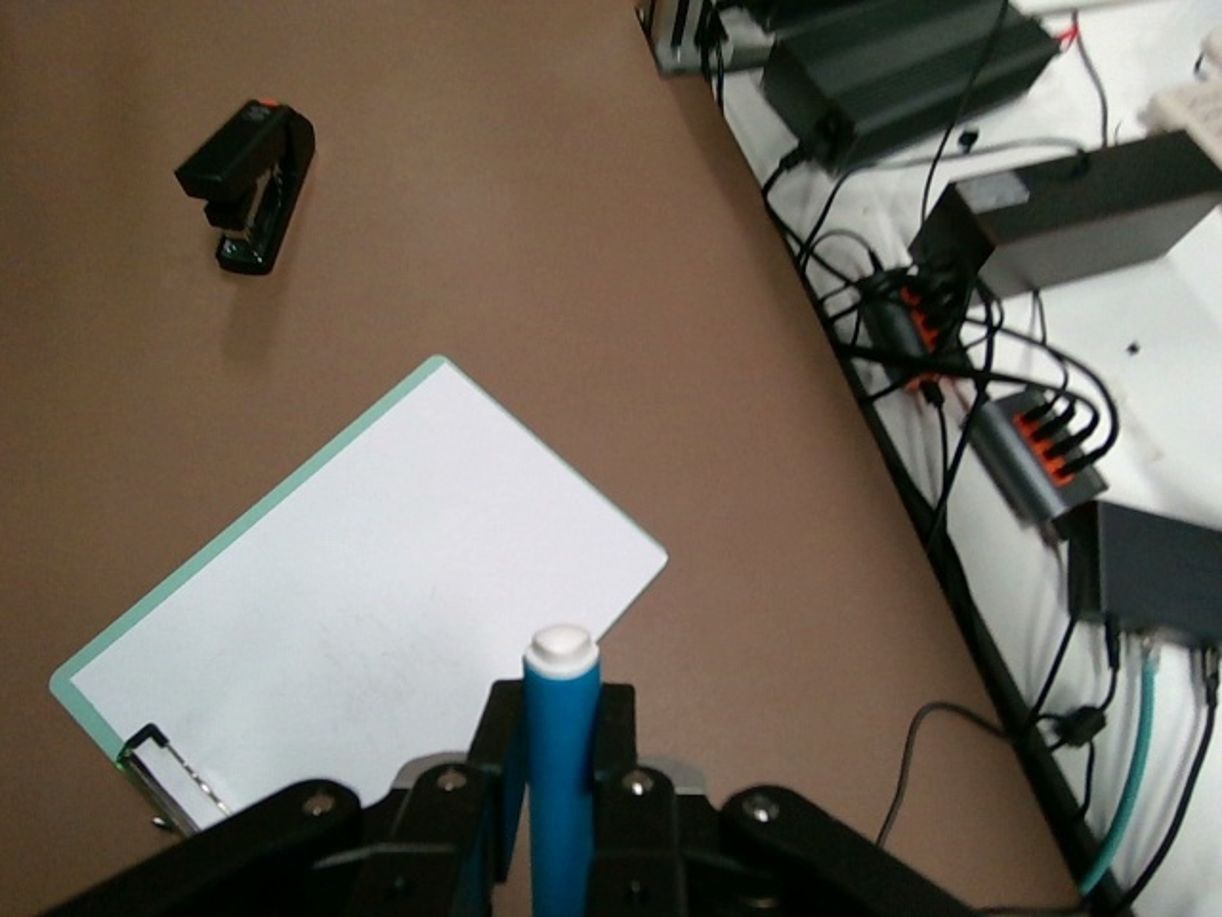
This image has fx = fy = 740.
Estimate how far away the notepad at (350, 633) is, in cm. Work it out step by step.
Real size ≈ 30.1 cm
Edge pixels: (161, 792), (559, 459)
Size in pixels = sqrt((559 - 161)^2 + (792 - 459)^2) = 519 px
Distance from the camera = focal length * real size / size in pixels = 740 * 30.1 / 519 = 42.9 cm
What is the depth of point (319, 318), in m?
0.535
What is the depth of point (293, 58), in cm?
62.6
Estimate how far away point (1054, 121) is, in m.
0.700
